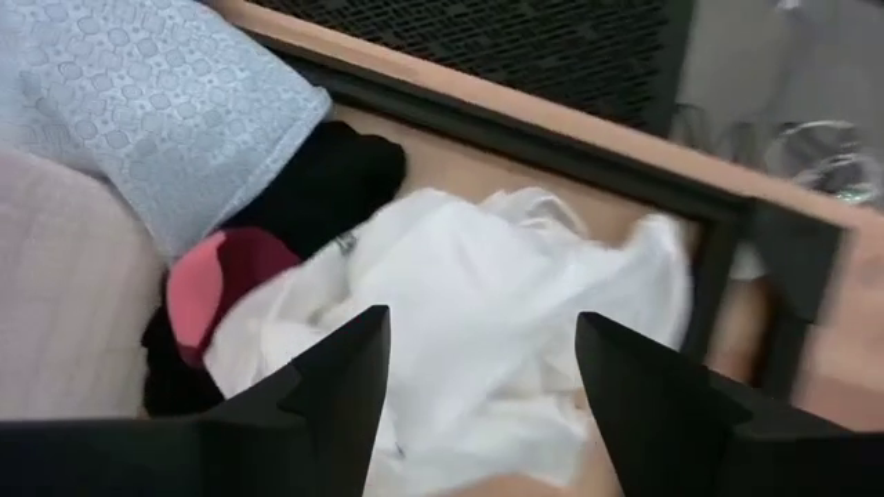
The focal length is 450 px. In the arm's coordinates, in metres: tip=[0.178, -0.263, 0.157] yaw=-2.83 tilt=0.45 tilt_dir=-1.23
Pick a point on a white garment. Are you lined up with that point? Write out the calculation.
White garment: at (486, 275)
Going straight down, the gripper lands at: (468, 310)
Error right in the image ≈ 0.008 m
Error up in the image ≈ 0.016 m
Image right, in the arm's axes = (cos(yaw), sin(yaw)) = (cos(-2.83), sin(-2.83)) = (-0.952, -0.307)
Image up, in the arm's axes = (-sin(yaw), cos(yaw)) = (0.307, -0.952)
Move = error right · image right + error up · image up = 0.008 · (-0.952, -0.307) + 0.016 · (0.307, -0.952) = (-0.003, -0.018) m
Goal = tip + move = (0.178, -0.263) + (-0.003, -0.018) = (0.175, -0.281) m
Length of the move = √((-0.003)² + (-0.018)²) = 0.018 m
Lined up (within 0.02 m)? 0.018 < 0.02, so yes
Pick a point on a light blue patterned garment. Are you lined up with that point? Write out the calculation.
Light blue patterned garment: at (158, 102)
Going straight down, the gripper lands at: (468, 310)
Error right in the image ≈ -0.134 m
Error up in the image ≈ 0.087 m
Image right, in the arm's axes = (cos(yaw), sin(yaw)) = (cos(-2.83), sin(-2.83)) = (-0.952, -0.307)
Image up, in the arm's axes = (-sin(yaw), cos(yaw)) = (0.307, -0.952)
Move = error right · image right + error up · image up = -0.134 · (-0.952, -0.307) + 0.087 · (0.307, -0.952) = (0.154, -0.042) m
Goal = tip + move = (0.178, -0.263) + (0.154, -0.042) = (0.332, -0.305) m
Length of the move = √(0.154² + (-0.042)²) = 0.160 m
Lined up (within 0.02 m)? 0.160 ≥ 0.02, so no
